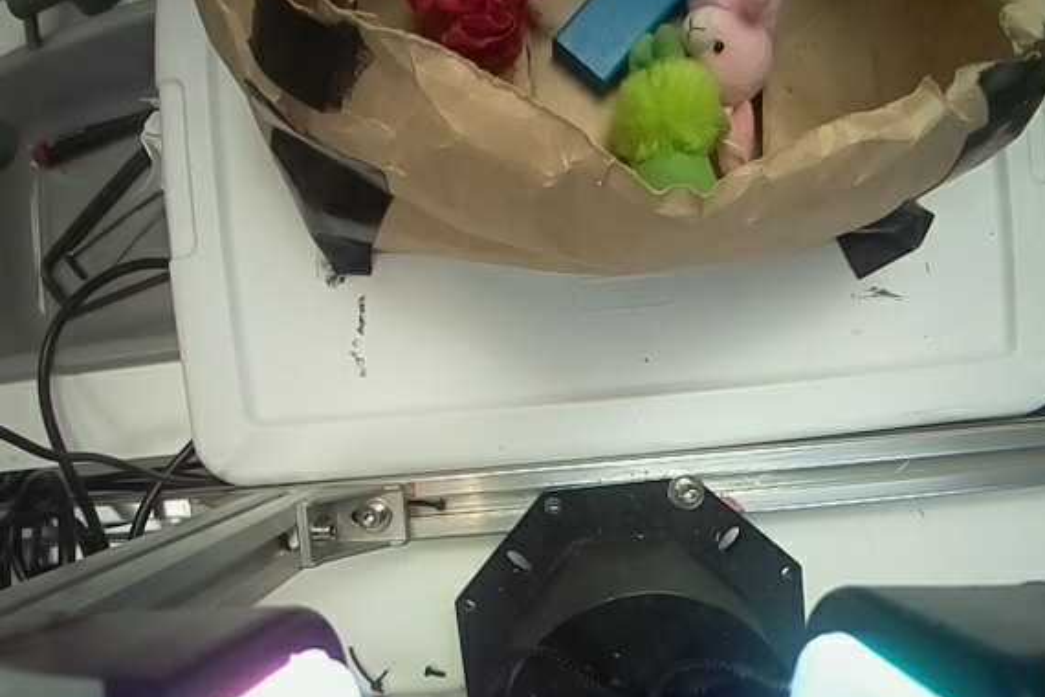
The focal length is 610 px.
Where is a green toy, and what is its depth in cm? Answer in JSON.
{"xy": [664, 110], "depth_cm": 24.3}
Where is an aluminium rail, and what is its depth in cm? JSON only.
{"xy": [734, 485], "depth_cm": 29.1}
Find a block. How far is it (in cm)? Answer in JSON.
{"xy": [618, 22], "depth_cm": 26.2}
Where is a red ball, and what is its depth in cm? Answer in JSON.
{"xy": [466, 11], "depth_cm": 24.7}
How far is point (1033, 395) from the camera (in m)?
0.281
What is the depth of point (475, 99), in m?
0.147
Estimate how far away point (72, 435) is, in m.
0.348
